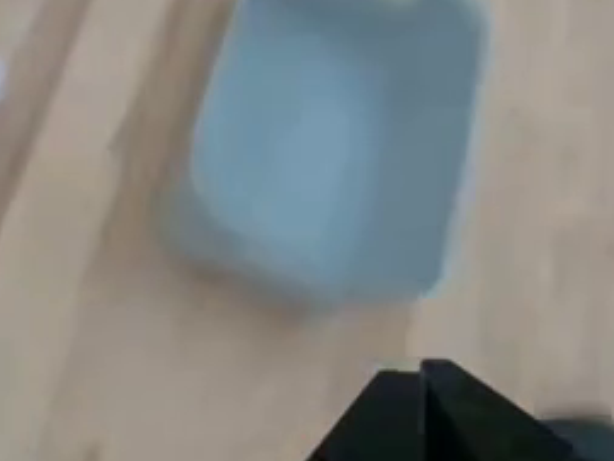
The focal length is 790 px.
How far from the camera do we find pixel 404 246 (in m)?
0.416

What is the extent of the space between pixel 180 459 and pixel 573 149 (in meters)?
0.379

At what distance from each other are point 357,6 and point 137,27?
0.131 m

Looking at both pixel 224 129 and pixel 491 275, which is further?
pixel 491 275

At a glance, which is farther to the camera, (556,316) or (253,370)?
(556,316)

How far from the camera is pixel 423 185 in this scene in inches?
17.02

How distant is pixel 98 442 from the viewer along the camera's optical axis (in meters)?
0.371

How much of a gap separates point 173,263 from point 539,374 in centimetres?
26.1

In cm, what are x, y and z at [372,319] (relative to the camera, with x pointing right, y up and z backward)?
(3.9, -5.2, -46.5)

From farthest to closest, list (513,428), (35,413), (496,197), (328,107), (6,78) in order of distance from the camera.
1. (496,197)
2. (328,107)
3. (6,78)
4. (35,413)
5. (513,428)

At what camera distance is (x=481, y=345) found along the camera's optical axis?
0.503 m

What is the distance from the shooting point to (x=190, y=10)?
0.457m

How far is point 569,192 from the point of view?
1.908ft

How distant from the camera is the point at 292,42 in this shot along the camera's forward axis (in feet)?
1.591

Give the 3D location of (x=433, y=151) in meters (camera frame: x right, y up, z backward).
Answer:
(0.071, 0.044, -0.440)

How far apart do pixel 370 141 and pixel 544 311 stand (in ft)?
0.566

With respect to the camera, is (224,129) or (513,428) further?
(224,129)

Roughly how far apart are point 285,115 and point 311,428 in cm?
18.0

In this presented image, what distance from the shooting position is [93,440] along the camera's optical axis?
0.370 m

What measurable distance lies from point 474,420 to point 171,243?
1.117ft

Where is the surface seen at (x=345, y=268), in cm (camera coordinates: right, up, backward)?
(2.3, -2.2, -45.5)

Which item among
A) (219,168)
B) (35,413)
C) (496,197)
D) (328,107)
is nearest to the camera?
(35,413)

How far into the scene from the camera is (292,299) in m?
0.441
